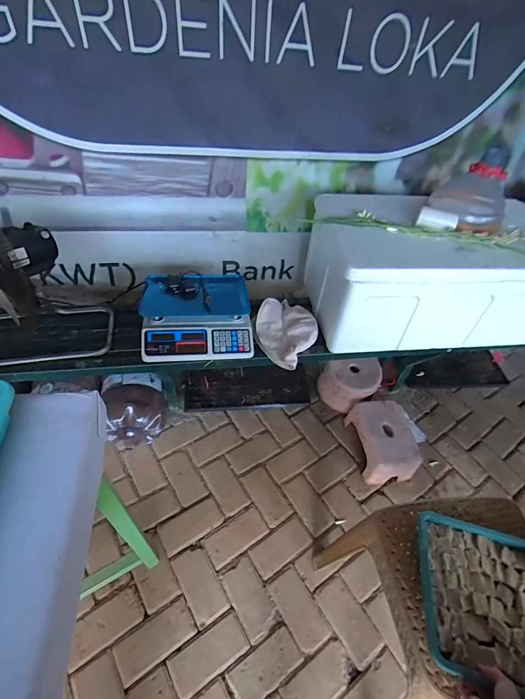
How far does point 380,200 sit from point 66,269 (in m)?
1.101

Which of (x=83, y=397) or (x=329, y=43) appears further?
(x=329, y=43)

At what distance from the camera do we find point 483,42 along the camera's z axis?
3.594ft

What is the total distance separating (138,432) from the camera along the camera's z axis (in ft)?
3.921

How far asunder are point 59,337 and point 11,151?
1.990 feet

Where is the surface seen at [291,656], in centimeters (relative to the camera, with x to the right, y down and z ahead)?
(7.9, 82.7, 92.5)

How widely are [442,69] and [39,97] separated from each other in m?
1.211

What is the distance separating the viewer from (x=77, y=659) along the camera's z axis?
88.5cm

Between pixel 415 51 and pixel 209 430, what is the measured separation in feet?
4.620

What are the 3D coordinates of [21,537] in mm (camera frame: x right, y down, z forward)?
(-244, 190, 348)

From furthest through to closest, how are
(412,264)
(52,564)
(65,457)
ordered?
(412,264)
(65,457)
(52,564)

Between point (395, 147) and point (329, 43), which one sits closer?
point (329, 43)

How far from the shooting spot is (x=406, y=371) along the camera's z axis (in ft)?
4.704

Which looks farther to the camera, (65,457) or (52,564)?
(65,457)

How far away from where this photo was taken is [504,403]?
148.3cm

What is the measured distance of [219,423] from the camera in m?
1.362

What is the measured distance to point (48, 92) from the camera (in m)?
0.988

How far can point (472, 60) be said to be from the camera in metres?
1.027

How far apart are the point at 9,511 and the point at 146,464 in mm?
919

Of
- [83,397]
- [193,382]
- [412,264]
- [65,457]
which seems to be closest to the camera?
[65,457]

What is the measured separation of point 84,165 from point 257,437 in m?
1.119

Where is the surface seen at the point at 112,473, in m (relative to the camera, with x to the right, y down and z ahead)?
(-0.528, 0.438, 1.210)

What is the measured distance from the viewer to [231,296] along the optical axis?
3.578 ft
